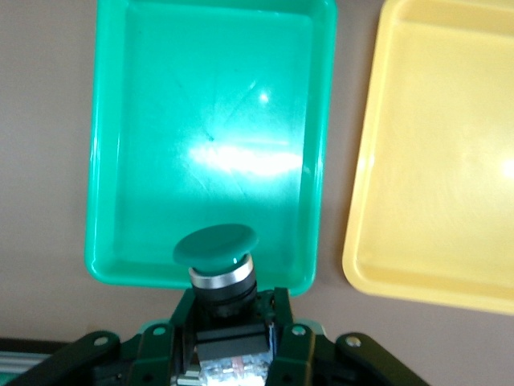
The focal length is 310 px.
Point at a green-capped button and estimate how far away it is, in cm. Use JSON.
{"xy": [214, 248], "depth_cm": 13.9}
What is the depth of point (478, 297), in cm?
34.6
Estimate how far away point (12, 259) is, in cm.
35.7
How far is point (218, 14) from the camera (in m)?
0.349
